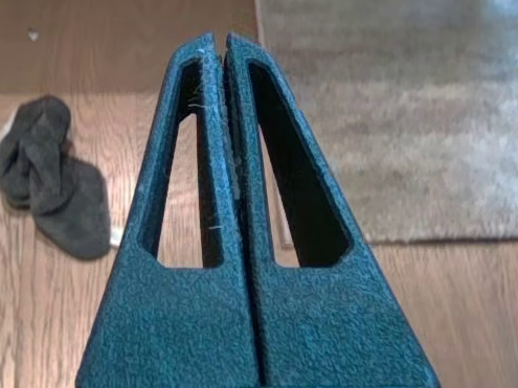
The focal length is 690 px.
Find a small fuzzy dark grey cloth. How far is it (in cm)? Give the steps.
Pixel: (51, 185)
Endpoints: (15, 112), (87, 258)
Span in pixels = sqrt((87 - 15)**2 + (258 - 112)**2) = 163 px
Real span ~ 17.6 cm
Distance = focal length * real span / span in pixels = 690 * 17.6 / 163 = 74.5 cm
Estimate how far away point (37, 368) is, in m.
0.69
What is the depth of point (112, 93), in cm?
83.0
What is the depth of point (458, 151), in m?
0.79
